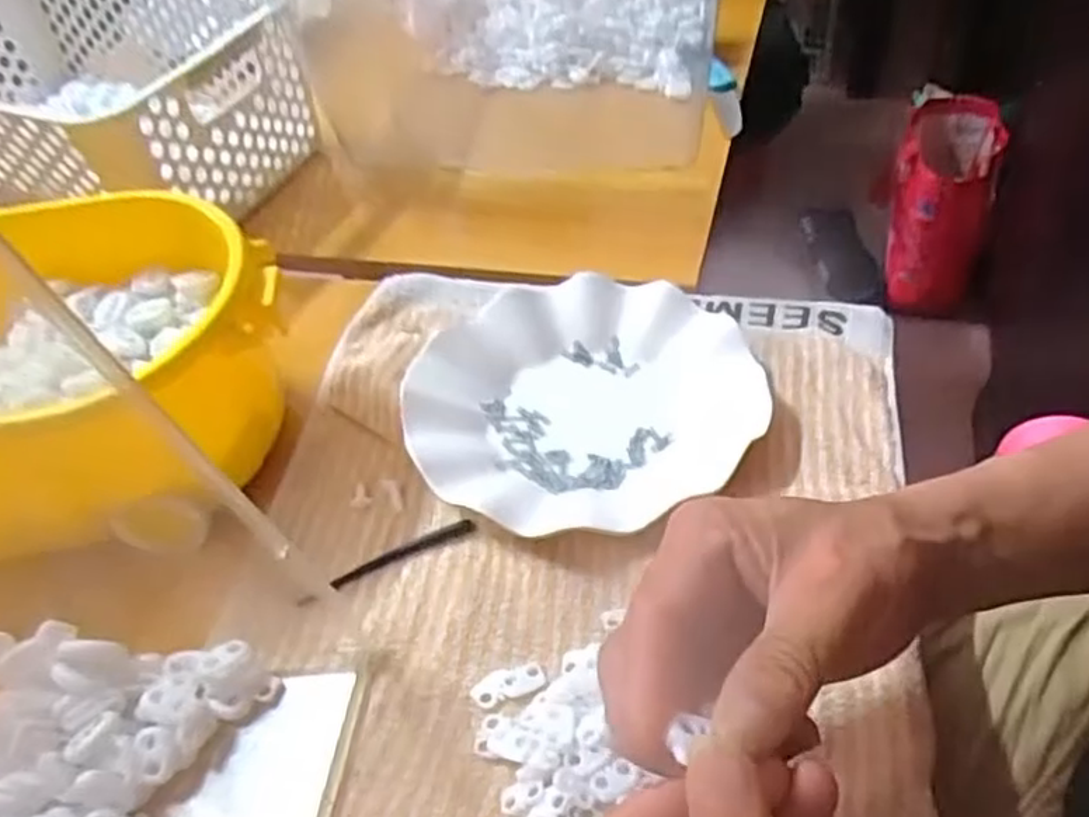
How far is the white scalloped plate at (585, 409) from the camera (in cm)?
46.6
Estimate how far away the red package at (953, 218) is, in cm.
128.6
